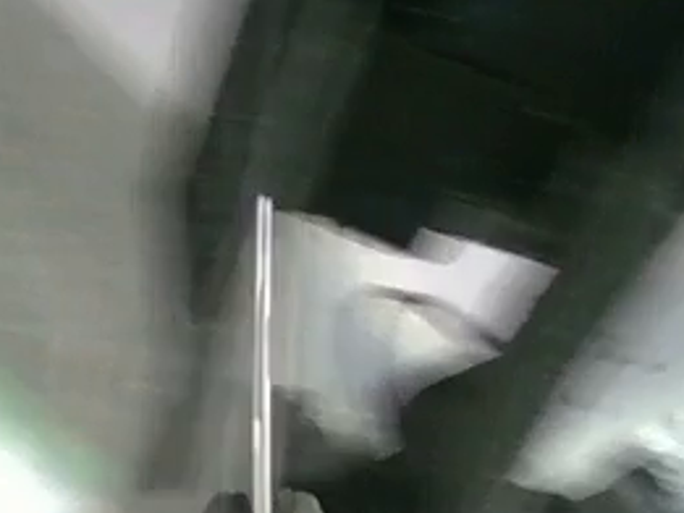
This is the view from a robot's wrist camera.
Camera-to-spot at pixel (279, 111) range (mm)? Roughly is fine.
187 mm

which of the spot at pixel (328, 346) and the spot at pixel (467, 27) does the camera see from farther away
The spot at pixel (328, 346)

How far is the spot at pixel (646, 37) from where the picture was taken (mm)? Roughly is fine.
203 mm

